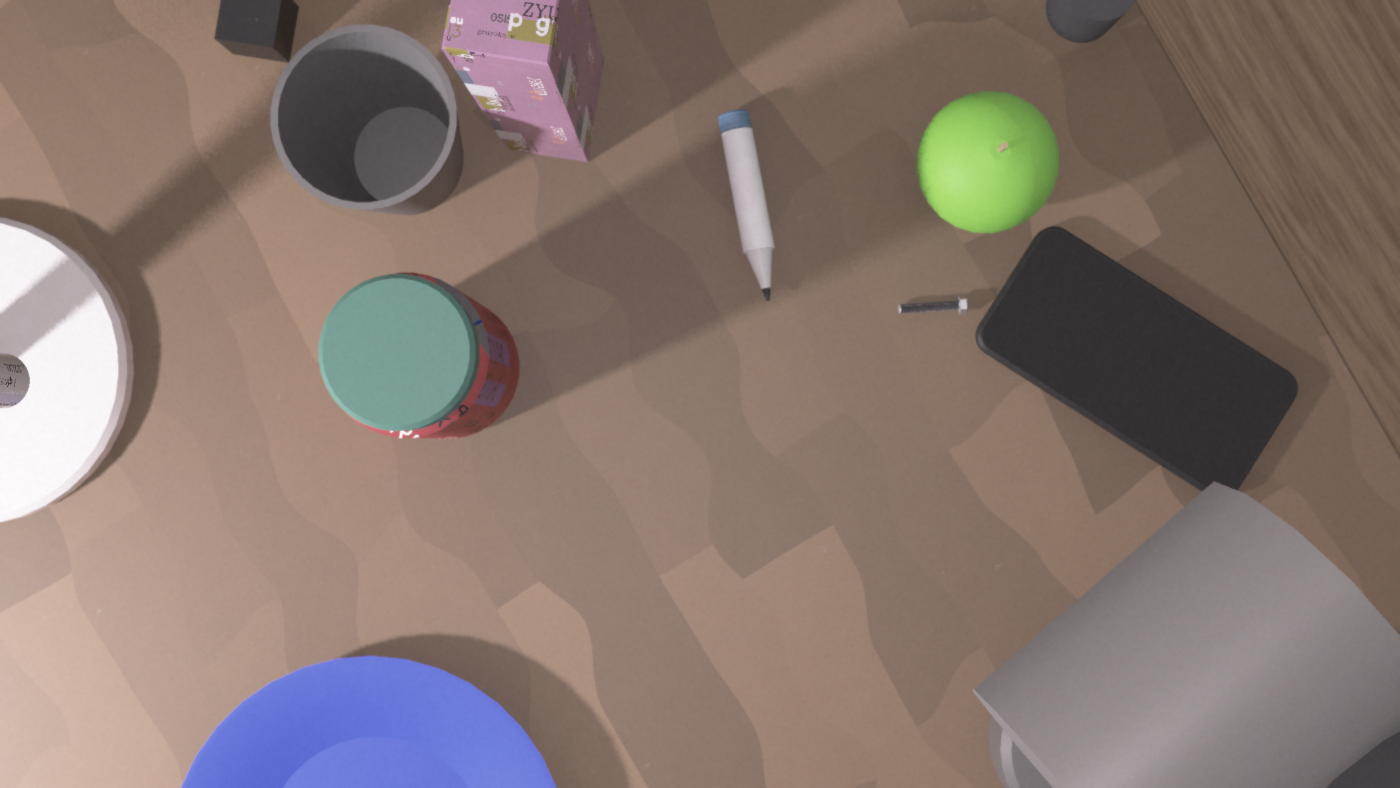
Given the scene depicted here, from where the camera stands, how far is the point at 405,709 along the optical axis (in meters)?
0.688

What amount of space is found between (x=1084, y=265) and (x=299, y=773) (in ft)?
1.421

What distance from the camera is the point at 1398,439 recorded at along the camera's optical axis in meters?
1.358

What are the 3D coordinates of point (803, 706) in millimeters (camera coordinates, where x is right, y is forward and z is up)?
(48, 698, -145)

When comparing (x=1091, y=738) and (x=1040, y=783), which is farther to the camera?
(x=1040, y=783)

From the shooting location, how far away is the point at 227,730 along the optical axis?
2.230 ft

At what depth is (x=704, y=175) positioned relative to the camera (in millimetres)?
707

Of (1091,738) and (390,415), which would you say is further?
(390,415)

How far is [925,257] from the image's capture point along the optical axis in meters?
0.705

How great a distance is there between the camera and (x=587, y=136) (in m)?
0.688

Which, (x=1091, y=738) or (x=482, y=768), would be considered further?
(x=482, y=768)

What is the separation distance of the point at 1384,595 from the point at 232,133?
0.582 m

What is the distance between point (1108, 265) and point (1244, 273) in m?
0.067

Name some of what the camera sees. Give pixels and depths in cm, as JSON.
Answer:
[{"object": "marker", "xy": [748, 194], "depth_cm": 69.2}, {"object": "bolt", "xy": [936, 306], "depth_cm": 69.8}]

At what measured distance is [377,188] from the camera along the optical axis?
0.703 metres

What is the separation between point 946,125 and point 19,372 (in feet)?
1.350

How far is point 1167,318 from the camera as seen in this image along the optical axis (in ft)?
2.284

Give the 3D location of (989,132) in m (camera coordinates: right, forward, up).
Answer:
(0.125, 0.649, 0.113)
